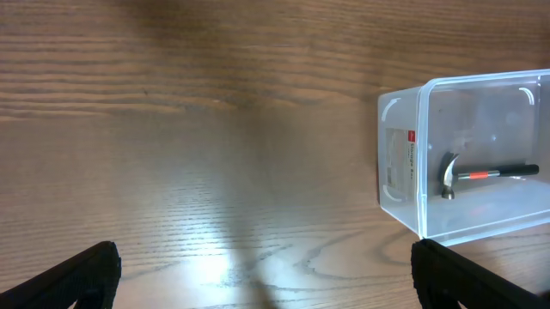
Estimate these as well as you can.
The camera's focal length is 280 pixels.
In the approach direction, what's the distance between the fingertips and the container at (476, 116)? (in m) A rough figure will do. 0.33
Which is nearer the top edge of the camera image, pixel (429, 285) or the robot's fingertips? the robot's fingertips
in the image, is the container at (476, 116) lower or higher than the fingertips higher
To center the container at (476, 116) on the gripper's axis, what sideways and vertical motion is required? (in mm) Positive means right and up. [300, -59]
